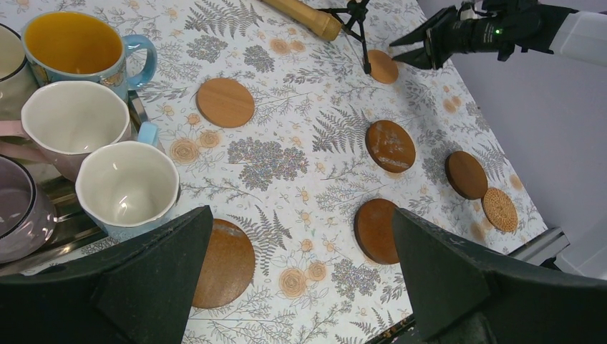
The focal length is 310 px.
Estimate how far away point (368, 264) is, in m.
0.482
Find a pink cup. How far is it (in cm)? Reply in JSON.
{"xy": [74, 121], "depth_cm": 32.7}
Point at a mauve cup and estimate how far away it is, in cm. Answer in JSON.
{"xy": [28, 215], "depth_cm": 26.6}
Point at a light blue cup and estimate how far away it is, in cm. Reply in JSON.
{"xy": [127, 180], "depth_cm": 31.2}
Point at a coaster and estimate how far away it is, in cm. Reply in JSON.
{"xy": [228, 265], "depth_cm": 39.0}
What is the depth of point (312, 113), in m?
0.555
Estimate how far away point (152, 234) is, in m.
0.103
